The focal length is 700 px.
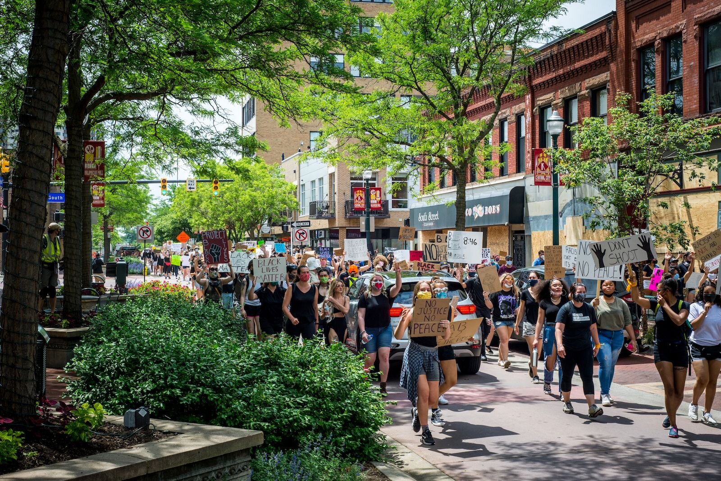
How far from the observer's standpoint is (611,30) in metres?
24.7

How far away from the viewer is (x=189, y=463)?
4.78 m

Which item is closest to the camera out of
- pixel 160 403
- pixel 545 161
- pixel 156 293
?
pixel 160 403

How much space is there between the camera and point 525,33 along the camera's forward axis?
73.4ft

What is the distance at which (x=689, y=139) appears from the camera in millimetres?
18125

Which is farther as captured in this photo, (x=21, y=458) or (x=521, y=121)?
(x=521, y=121)

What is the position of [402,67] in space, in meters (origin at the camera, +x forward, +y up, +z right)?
(22.69, 5.59, 1.35)

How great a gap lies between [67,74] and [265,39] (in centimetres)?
429

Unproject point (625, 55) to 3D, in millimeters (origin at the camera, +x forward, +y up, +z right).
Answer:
(23922, 6295, 9025)

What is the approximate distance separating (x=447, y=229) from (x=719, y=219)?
2232 centimetres

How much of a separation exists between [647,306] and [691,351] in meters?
1.04

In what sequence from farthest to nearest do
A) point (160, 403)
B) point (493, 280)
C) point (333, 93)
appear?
point (333, 93)
point (493, 280)
point (160, 403)

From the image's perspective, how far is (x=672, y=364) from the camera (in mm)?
8695

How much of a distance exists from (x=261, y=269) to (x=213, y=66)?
3854mm

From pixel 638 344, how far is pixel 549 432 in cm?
805

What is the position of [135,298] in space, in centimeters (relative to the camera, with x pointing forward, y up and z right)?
(1552, -129, -497)

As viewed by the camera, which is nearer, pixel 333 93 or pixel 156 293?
pixel 156 293

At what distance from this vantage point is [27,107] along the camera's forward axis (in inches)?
221

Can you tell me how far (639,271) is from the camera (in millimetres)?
17078

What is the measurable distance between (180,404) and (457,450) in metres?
3.35

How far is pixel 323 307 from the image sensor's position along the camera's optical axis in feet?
44.7

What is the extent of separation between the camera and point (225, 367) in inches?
263
